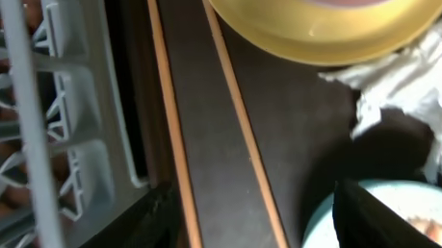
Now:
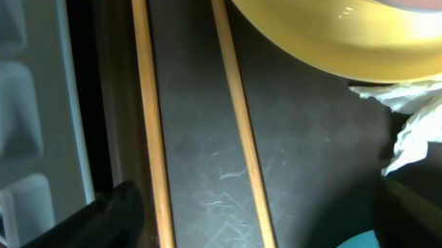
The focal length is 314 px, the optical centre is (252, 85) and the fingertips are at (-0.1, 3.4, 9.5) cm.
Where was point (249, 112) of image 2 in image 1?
[245, 104]
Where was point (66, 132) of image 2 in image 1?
[114, 117]
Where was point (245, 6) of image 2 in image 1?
[233, 21]
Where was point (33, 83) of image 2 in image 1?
[93, 80]
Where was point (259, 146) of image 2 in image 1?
[255, 129]
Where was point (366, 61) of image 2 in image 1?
[327, 50]
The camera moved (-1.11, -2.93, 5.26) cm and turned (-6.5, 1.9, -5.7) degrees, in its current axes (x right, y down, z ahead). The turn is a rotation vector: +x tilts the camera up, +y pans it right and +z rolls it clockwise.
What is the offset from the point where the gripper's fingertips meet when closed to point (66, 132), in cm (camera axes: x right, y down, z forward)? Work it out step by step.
Match in image 1: (114, 117)
Lens distortion: small
With the camera's turn undone = (114, 117) rotated by (6.5, -1.9, 5.7) degrees = (101, 67)
Disparity in y = 67 - 132 = -65 px
Pixels from centre = 67 - 85 = -18 px
Depth = (focal length * move down - pixels from centre * move ahead) / disparity = (314 * (-2.93) - (-18) * 5.26) / (-65) = (-920.02 - (-94.68)) / (-65) = -825.34 / (-65) = 12.7 cm
Right of the camera = (x - centre x) * depth / focal length = (66 - 252) * 12.7 / 314 = -7.5 cm
Down from the camera = (y - centre y) * depth / focal length = (132 - 85) * 12.7 / 314 = 1.9 cm
From the fingertips = (right, down, depth) - fingertips = (-7.5, 1.9, 12.7) - (-0.1, 3.4, 9.5) = (-7.4, -1.5, 3.2) cm
Is that point where the fingertips would close? no
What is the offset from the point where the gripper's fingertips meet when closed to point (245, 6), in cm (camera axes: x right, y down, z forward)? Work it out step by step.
Match in image 1: (233, 21)
Lens distortion: small
With the camera's turn undone = (233, 21) rotated by (6.5, -1.9, 5.7) degrees = (230, -19)
Disparity in y = -19 - 6 = -25 px
Pixels from centre = -19 - 85 = -104 px
Depth = (focal length * move down - pixels from centre * move ahead) / disparity = (314 * (-2.93) - (-104) * 5.26) / (-25) = (-920.02 - (-547.04)) / (-25) = -372.98 / (-25) = 14.9 cm
Right of the camera = (x - centre x) * depth / focal length = (245 - 252) * 14.9 / 314 = -0.3 cm
Down from the camera = (y - centre y) * depth / focal length = (6 - 85) * 14.9 / 314 = -3.7 cm
From the fingertips = (right, down, depth) - fingertips = (-0.3, -3.7, 14.9) - (-0.1, 3.4, 9.5) = (-0.2, -7.1, 5.4) cm
Is that point where the fingertips would close? no
